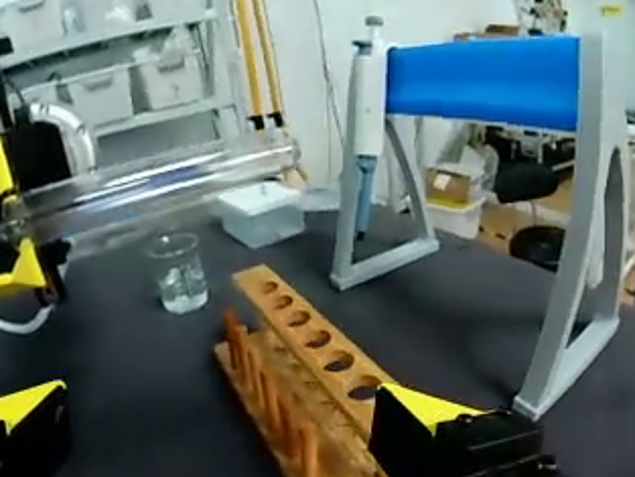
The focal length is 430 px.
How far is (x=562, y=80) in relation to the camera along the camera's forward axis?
0.839 ft

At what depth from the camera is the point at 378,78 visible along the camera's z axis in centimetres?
40.5

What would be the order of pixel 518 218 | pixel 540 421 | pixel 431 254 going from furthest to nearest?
pixel 518 218, pixel 431 254, pixel 540 421

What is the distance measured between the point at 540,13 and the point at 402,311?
4742 millimetres

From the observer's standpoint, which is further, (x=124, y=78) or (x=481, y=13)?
(x=481, y=13)

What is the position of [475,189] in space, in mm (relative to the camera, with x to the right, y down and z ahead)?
(972, -287, 2470)

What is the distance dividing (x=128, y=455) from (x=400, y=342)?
268 mm

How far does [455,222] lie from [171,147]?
5.373ft

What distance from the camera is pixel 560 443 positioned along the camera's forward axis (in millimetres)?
256

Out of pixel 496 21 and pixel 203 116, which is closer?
pixel 203 116

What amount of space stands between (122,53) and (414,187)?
6.501ft

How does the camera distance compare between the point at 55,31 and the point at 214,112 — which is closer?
the point at 55,31

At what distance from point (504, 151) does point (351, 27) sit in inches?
58.51

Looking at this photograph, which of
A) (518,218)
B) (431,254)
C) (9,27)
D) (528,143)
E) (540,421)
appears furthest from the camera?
(528,143)

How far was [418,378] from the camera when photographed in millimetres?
353

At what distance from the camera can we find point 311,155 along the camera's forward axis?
276.1 centimetres

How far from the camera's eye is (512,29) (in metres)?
3.390

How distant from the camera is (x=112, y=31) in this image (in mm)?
1514

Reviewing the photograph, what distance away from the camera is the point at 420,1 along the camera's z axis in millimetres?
2939

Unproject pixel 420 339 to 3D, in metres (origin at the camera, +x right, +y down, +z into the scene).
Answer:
(0.104, 0.097, 0.404)

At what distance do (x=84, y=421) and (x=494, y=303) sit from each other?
43.3 centimetres

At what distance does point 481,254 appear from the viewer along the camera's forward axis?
0.551 m

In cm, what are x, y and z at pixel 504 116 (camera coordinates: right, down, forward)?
(15.2, -9.3, 30.8)
